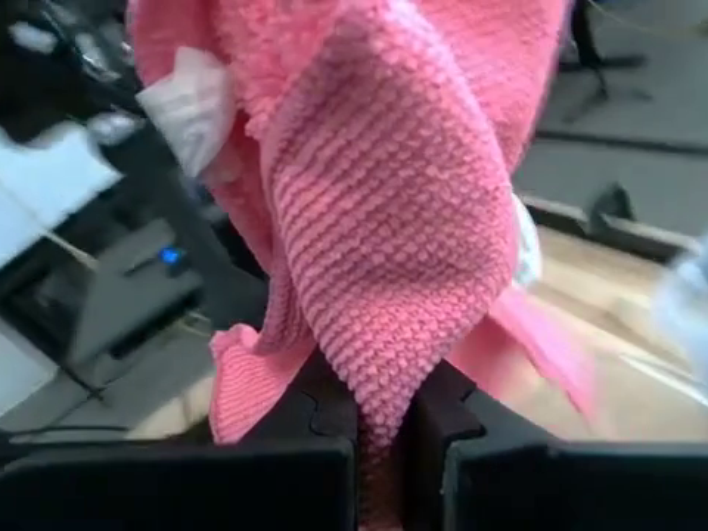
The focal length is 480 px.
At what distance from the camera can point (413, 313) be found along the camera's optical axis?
8.3 cm

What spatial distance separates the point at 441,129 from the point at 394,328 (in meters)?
0.033

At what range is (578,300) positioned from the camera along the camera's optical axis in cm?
51.2

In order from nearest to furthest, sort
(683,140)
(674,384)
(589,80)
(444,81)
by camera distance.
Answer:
(444,81), (674,384), (683,140), (589,80)

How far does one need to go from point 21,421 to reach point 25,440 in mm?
2882

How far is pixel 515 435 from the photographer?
0.205ft

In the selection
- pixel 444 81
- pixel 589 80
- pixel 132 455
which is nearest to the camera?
pixel 132 455

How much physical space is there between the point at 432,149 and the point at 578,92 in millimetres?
3244

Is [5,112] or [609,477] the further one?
[5,112]

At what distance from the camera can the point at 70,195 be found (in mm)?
2517

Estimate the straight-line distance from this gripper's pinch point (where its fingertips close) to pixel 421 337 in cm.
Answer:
3.0

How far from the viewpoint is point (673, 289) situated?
286 mm

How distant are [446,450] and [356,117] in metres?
0.052

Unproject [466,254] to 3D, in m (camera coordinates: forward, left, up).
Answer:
(0.084, -0.019, 0.002)

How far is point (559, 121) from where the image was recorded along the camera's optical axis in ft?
8.883

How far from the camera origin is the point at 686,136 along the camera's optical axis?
208.7 centimetres

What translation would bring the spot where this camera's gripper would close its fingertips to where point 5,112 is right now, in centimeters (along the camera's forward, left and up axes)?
(17.5, 22.0, 11.3)

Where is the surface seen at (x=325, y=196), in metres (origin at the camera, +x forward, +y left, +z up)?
(0.082, 0.005, 0.012)

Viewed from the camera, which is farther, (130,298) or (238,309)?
(130,298)

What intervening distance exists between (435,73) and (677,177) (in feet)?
7.340

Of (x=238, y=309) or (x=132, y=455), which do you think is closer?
(x=132, y=455)

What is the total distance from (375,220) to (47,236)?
2.913m

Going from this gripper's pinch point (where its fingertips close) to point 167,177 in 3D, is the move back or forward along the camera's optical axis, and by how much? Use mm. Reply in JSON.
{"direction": "forward", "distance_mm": 452}

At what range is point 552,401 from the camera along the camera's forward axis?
43.6cm

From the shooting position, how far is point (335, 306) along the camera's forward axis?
3.29 inches

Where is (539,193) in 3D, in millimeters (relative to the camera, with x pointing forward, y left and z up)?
(2261, -850, 329)

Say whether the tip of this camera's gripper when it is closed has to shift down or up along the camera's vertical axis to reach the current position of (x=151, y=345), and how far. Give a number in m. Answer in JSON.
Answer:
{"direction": "down", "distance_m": 0.136}
